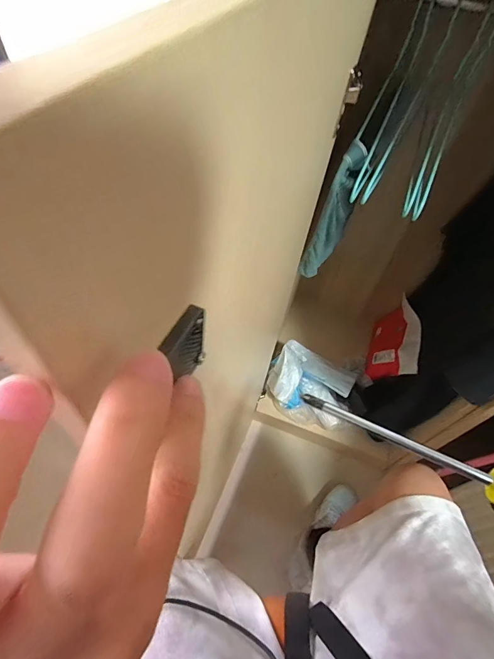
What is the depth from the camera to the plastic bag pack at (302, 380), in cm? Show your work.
Edge pixels: (267, 379), (344, 425)
Actual size across the view ≈ 27.0 cm
Apparent size = √((344 - 267)² + (425 - 379)²) = 90 px
Focal length ≈ 350 px
Depth = focal length × actual size / apparent size = 350 × 27.0 / 90 = 105.0 cm
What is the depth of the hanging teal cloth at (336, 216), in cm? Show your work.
Edge pixels: (363, 142), (308, 278)
Actual size across the view ≈ 24.9 cm
Apparent size = √((363 - 308)² + (278 - 142)²) = 147 px
Depth = focal length × actual size / apparent size = 350 × 24.9 / 147 = 59.3 cm
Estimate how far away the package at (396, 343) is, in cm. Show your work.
Edge pixels: (403, 296), (393, 377)
Actual size across the view ≈ 25.9 cm
Apparent size = √((403 - 393)² + (377 - 296)²) = 82 px
Depth = focal length × actual size / apparent size = 350 × 25.9 / 82 = 110.5 cm
